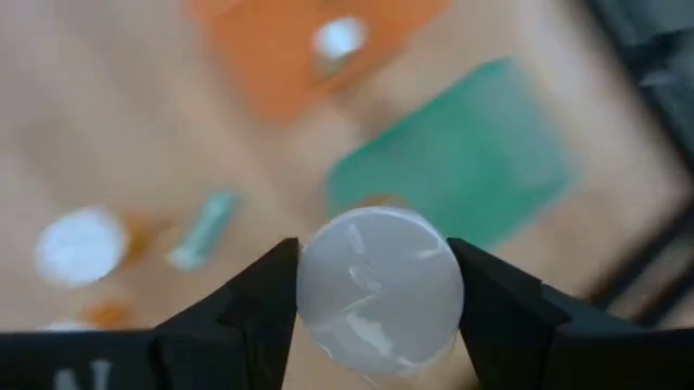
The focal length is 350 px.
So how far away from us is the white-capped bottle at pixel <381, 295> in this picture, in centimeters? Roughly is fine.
Approx. 9 cm.
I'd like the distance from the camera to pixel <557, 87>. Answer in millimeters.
Approx. 378 mm.
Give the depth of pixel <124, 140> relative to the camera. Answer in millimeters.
Approx. 288 mm.
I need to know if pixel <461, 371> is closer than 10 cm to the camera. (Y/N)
N.
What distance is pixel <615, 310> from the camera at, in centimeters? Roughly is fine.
Approx. 37 cm.
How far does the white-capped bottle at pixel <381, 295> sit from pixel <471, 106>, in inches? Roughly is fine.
Approx. 12 in.
